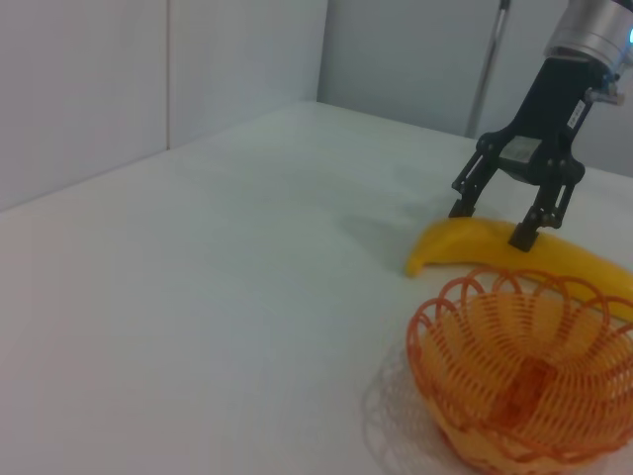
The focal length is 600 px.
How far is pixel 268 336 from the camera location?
0.42m

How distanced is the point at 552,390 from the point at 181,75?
536 millimetres

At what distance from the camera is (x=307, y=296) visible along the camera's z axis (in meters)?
0.47

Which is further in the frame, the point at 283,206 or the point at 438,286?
the point at 283,206

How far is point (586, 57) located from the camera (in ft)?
1.60

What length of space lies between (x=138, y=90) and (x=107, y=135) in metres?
0.06

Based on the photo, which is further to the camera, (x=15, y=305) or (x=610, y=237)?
(x=610, y=237)

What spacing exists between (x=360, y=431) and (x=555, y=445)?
0.10m

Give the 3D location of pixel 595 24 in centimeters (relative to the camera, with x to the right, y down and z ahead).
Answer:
(22.9, -17.3, 48.7)

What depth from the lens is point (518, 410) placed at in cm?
34.1

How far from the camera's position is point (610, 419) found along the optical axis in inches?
12.90

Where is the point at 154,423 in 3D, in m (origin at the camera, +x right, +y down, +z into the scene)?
(-0.086, 0.101, 0.335)

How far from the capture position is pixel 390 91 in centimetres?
100.0

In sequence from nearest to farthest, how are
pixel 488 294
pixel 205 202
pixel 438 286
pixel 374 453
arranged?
pixel 374 453 < pixel 488 294 < pixel 438 286 < pixel 205 202

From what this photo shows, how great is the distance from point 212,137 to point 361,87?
0.34 meters

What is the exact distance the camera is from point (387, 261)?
1.758 ft

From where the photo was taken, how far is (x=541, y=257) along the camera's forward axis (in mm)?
521
